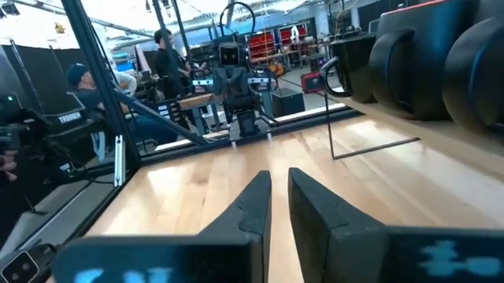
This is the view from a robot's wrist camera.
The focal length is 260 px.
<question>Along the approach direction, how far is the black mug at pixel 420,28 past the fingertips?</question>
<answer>144 millimeters.</answer>
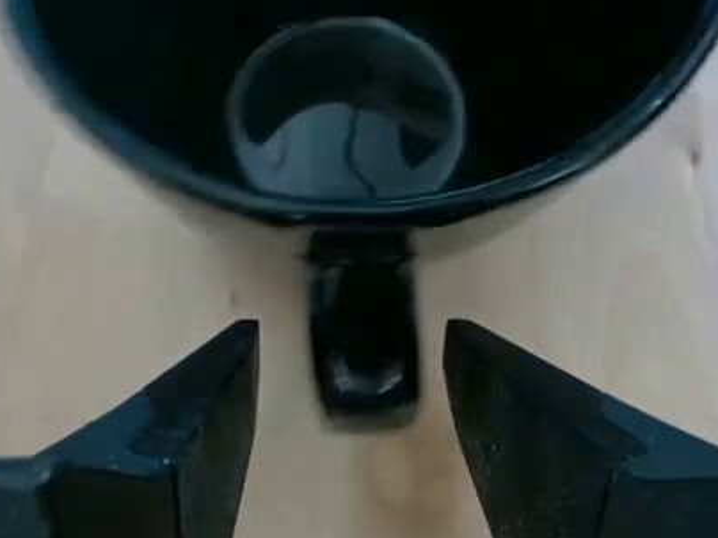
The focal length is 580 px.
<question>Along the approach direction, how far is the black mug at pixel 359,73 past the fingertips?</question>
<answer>76 millimeters.</answer>
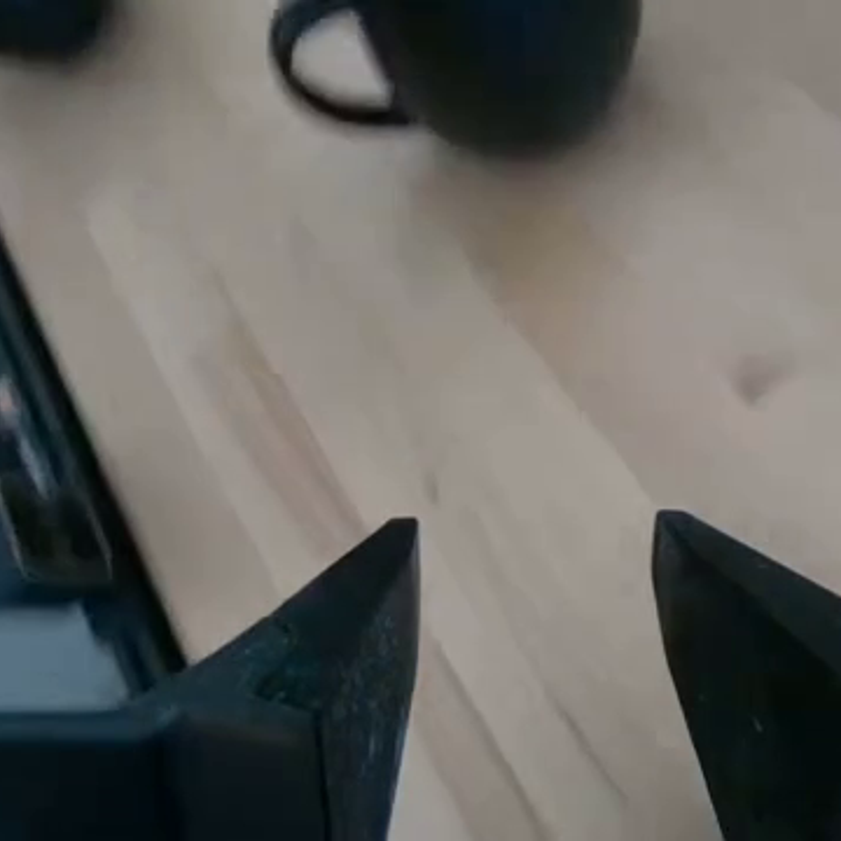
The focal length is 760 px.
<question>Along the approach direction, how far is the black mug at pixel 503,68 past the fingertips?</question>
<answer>187 millimeters.</answer>
